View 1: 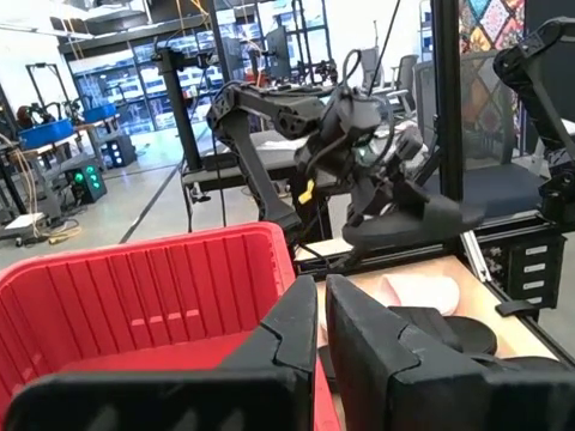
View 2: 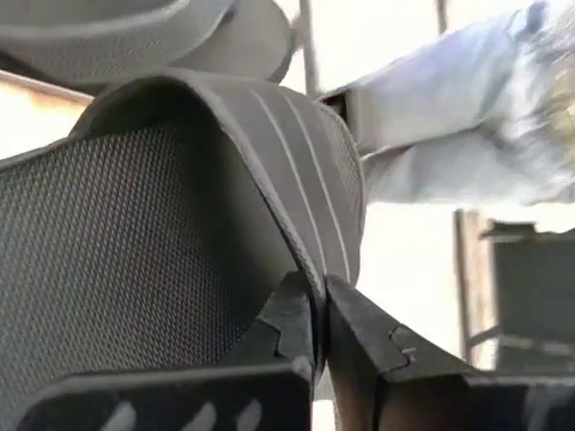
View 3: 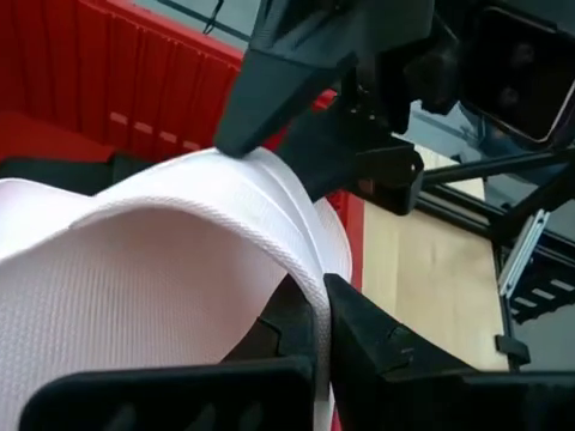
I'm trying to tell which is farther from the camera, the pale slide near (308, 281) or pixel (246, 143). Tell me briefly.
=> That's pixel (246, 143).
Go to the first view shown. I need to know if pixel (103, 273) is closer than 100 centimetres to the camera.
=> Yes
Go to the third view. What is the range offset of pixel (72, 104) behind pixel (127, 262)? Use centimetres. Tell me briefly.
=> Approximately 33 centimetres.
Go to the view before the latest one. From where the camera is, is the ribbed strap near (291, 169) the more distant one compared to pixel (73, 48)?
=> No
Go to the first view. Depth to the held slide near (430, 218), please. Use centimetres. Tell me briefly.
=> The held slide near (430, 218) sits about 64 centimetres away.
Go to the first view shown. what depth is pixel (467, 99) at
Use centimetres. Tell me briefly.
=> It's roughly 212 centimetres from the lens.
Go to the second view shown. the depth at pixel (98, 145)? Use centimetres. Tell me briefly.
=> Maybe 11 centimetres.
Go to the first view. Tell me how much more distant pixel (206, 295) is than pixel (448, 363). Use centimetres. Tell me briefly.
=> Roughly 61 centimetres.
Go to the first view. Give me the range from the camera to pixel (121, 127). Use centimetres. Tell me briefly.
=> Maybe 540 centimetres.
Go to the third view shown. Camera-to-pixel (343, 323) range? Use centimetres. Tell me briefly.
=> 8 centimetres from the camera.
